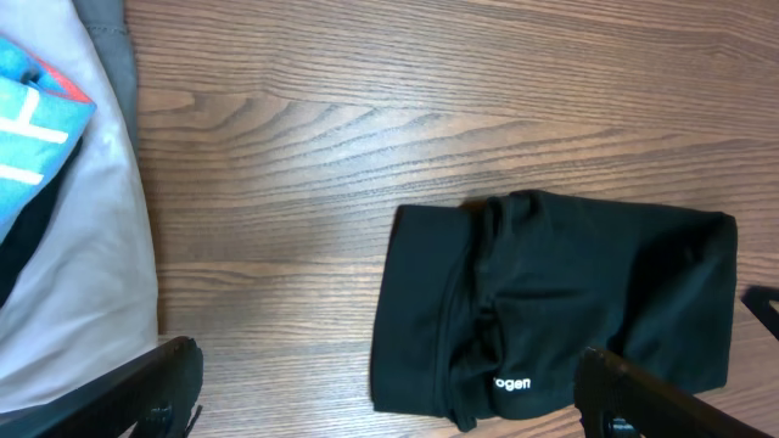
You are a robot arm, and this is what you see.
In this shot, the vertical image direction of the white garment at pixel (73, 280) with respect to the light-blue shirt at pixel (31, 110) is down.
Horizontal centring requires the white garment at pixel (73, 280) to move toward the right.
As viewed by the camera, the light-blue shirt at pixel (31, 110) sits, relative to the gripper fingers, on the left.
